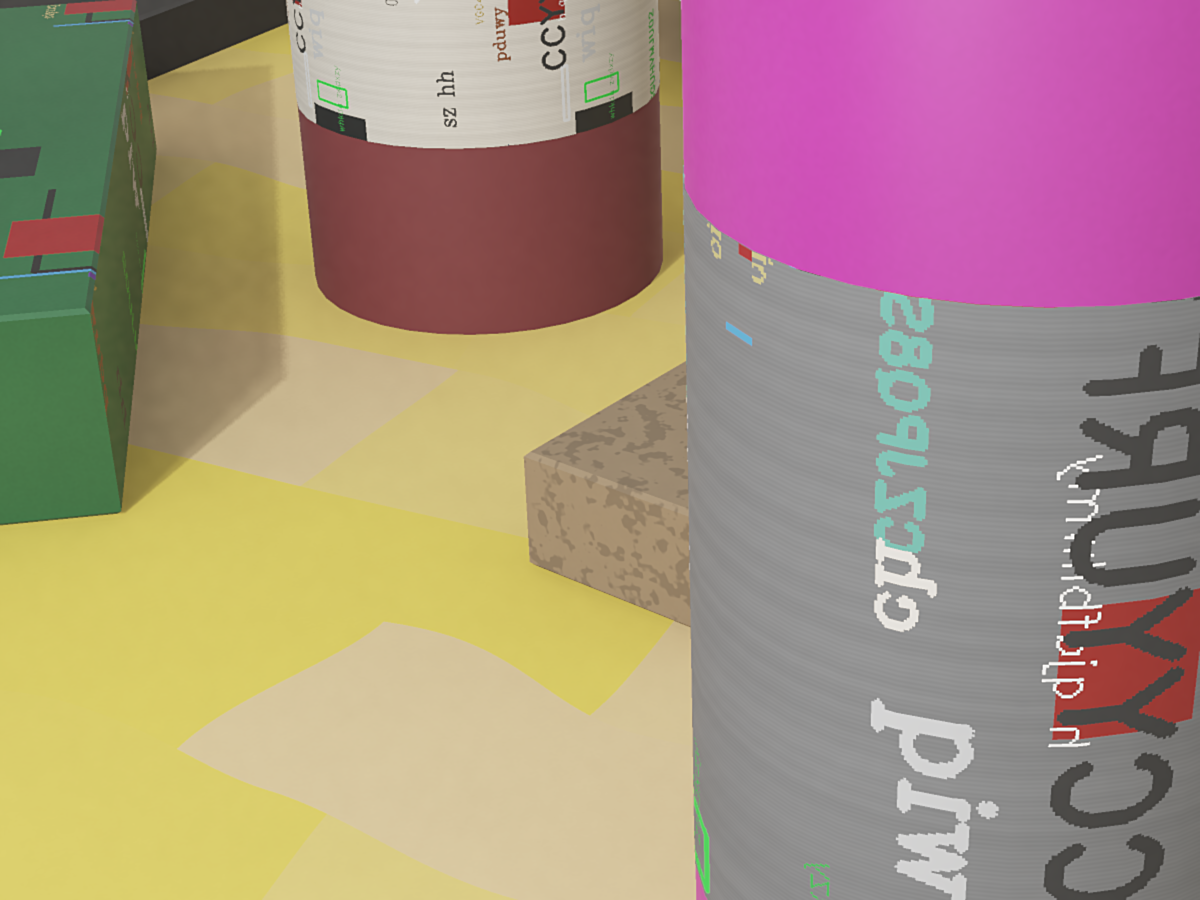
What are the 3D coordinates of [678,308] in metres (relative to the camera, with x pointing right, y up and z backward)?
(0.016, 0.029, -0.448)

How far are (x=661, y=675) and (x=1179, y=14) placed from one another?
0.188 metres

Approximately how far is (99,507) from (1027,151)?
24.9cm

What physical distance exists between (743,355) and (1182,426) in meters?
0.037

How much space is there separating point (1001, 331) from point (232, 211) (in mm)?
361

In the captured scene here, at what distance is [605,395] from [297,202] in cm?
12.9

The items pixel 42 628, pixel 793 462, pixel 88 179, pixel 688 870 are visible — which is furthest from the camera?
pixel 88 179

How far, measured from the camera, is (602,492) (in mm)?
340

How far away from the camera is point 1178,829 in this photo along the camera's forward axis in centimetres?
19.2

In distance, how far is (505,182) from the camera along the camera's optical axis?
1.395 feet

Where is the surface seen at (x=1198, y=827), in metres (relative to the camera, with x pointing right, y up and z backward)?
(0.053, -0.034, -0.193)

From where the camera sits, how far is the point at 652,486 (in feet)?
1.104

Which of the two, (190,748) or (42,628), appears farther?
(42,628)

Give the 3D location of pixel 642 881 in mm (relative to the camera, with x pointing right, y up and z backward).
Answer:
(6, -57, -286)

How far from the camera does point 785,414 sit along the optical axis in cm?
18.1

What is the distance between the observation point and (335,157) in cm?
43.5

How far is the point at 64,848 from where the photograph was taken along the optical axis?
29.6 centimetres

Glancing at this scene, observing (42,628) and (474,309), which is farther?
(474,309)

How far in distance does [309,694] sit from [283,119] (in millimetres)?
268

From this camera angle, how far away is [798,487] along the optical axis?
183 mm

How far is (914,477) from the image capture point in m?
0.176

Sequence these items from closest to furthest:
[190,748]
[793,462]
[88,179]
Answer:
[793,462] → [190,748] → [88,179]
